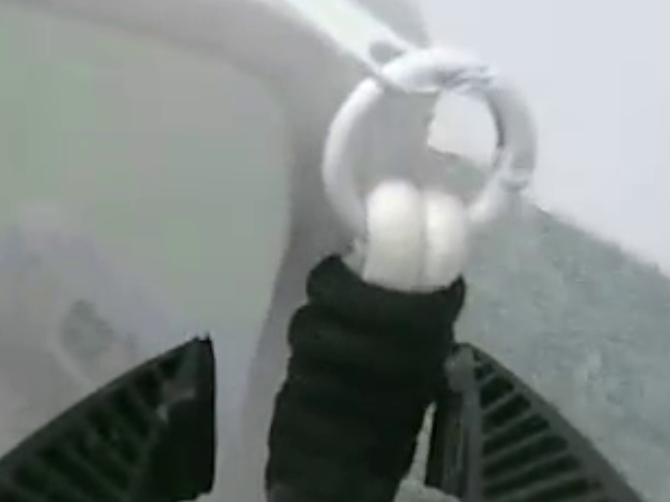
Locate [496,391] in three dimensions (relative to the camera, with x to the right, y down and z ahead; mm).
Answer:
(19, 16, 119)

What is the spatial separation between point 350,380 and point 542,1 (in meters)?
0.385

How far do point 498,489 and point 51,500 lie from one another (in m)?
0.044

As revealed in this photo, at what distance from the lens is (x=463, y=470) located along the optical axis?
106 mm

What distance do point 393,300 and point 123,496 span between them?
0.123 ft

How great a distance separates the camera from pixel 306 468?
0.409 feet

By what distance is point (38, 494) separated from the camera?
98 mm

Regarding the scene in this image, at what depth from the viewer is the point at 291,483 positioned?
0.417ft

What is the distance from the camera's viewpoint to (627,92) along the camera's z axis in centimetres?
45.9

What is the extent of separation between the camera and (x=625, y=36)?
44.8 cm

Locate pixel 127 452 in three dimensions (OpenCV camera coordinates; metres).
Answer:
(-0.023, 0.022, 0.108)

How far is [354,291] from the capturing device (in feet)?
0.387

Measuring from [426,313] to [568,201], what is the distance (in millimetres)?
397

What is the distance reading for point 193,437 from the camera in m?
0.119

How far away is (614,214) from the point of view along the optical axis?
48.6cm

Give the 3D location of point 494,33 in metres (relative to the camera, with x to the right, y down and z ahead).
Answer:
(0.080, -0.109, 0.492)
